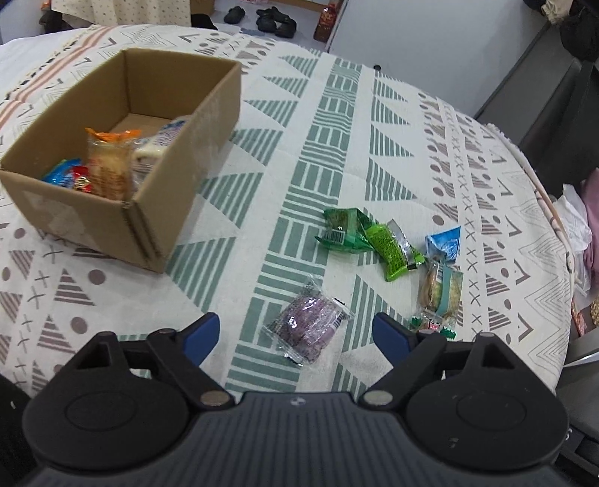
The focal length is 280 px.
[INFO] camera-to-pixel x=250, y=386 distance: 19.1 centimeters
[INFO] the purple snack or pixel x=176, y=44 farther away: pixel x=176, y=44
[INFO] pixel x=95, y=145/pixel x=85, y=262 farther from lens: pixel x=85, y=262
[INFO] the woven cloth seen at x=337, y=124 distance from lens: 35.4 centimeters
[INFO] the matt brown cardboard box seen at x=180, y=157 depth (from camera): 17.0 centimeters
